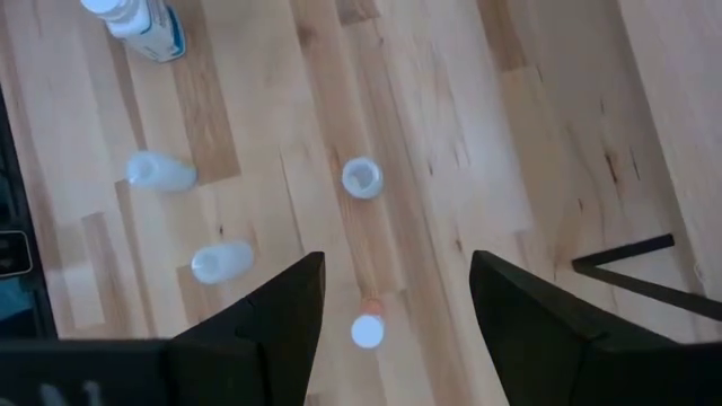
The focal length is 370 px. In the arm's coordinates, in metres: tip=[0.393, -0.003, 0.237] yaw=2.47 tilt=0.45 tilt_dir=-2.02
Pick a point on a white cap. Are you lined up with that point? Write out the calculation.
White cap: pixel (367, 328)
Where the gripper would land: (402, 245)
Error right in the picture: about -0.028 m
Error up in the picture: about -0.064 m
Picture right, in the arm's axes = (cos(yaw), sin(yaw)) = (cos(2.47), sin(2.47)) = (-0.783, 0.622)
Picture up, in the arm's axes = (-sin(yaw), cos(yaw)) = (-0.622, -0.783)
Move = error right * picture right + error up * picture up = -0.028 * (-0.783, 0.622) + (-0.064) * (-0.622, -0.783) = (0.062, 0.033) m
Target = tip + move = (0.393, -0.003) + (0.062, 0.033) = (0.455, 0.030) m
Distance to move = sqrt(0.062^2 + 0.033^2) = 0.070 m
Lined up (within 0.02 m)? 0.070 >= 0.02, so no
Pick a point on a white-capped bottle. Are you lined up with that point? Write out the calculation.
White-capped bottle: pixel (156, 173)
Where the gripper would land: (402, 245)
Error right in the picture: about -0.209 m
Error up in the picture: about 0.062 m
Picture right, in the arm's axes = (cos(yaw), sin(yaw)) = (cos(2.47), sin(2.47)) = (-0.783, 0.622)
Picture up, in the arm's axes = (-sin(yaw), cos(yaw)) = (-0.622, -0.783)
Move = error right * picture right + error up * picture up = -0.209 * (-0.783, 0.622) + 0.062 * (-0.622, -0.783) = (0.125, -0.179) m
Target = tip + move = (0.393, -0.003) + (0.125, -0.179) = (0.518, -0.182) m
Distance to move = sqrt(0.125^2 + (-0.179)^2) = 0.218 m
Lined up (within 0.02 m)? 0.218 >= 0.02, so no
